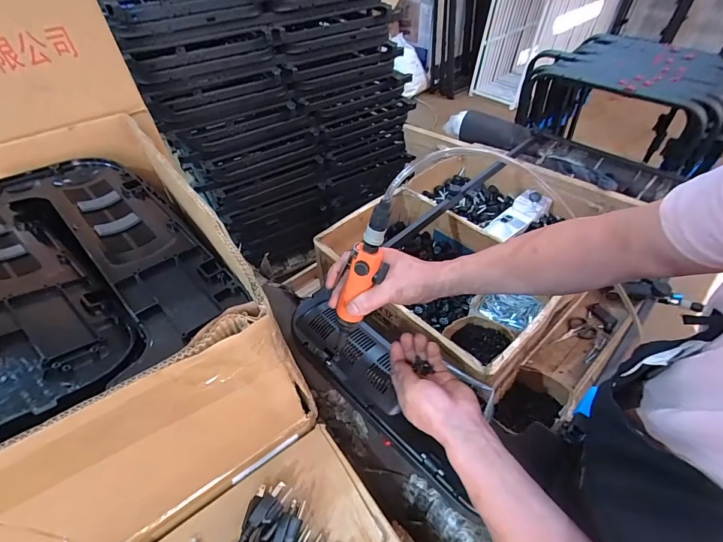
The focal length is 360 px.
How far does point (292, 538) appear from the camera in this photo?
1.400 ft

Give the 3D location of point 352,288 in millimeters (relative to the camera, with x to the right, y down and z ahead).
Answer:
(-12, 23, 488)

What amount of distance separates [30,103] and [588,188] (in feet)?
4.113

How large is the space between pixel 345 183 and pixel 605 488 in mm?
1555

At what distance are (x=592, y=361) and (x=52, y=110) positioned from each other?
3.999 feet

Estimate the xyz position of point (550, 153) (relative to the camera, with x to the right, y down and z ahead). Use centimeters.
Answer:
(58.8, -36.6, 112.0)

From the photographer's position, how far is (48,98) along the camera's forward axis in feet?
1.959

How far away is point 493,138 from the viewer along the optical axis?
121.7 centimetres

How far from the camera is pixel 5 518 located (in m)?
0.288

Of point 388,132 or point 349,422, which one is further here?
point 388,132

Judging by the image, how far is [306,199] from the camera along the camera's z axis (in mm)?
1698

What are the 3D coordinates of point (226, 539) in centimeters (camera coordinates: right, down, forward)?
(-16.4, 32.8, 44.0)

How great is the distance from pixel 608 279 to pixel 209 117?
53.43 inches

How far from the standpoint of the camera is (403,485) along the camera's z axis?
532mm

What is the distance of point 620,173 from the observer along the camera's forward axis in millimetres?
1015

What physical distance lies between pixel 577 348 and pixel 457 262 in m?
0.644

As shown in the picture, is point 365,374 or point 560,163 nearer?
point 365,374

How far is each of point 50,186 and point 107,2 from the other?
823 millimetres

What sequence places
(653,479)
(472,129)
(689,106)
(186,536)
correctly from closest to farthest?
1. (653,479)
2. (186,536)
3. (689,106)
4. (472,129)

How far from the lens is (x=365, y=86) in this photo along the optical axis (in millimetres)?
1574

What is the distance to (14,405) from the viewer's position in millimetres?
327

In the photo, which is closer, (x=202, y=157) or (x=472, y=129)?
(x=472, y=129)

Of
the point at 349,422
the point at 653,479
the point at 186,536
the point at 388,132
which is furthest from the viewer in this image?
the point at 388,132
